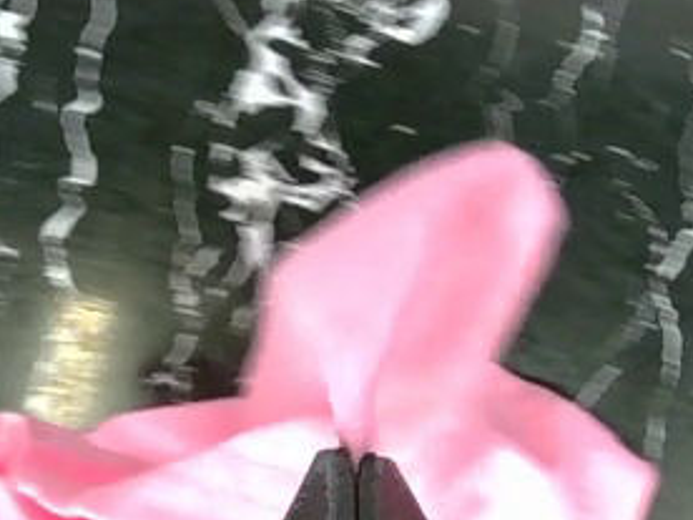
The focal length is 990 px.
### Could you estimate how far point column 317, row 121 is from the camera?
33 cm

### What depth would a depth sensor at the camera report for point column 573, row 257?
33 cm

### Looking at this photo, what's the depth of point column 247, row 360?
33 cm

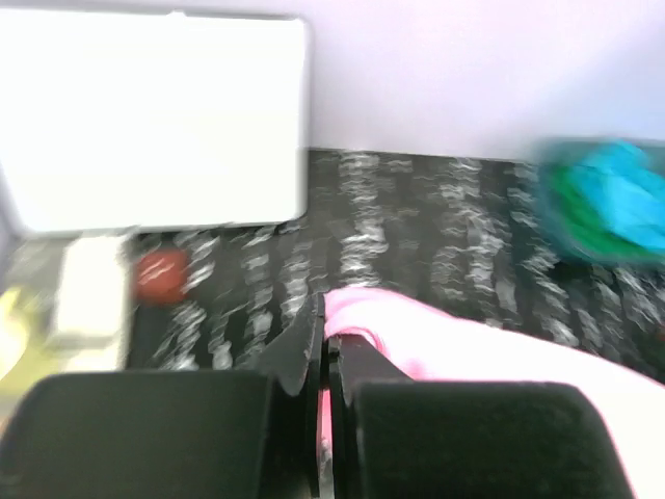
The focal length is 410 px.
### Could you estimate how far point column 311, row 237 is from the camera?
69 cm

### What depth would a depth sensor at the camera report for point column 648, row 76?
64 cm

### Looking at this photo, what's the depth of point column 101, row 357?
55 cm

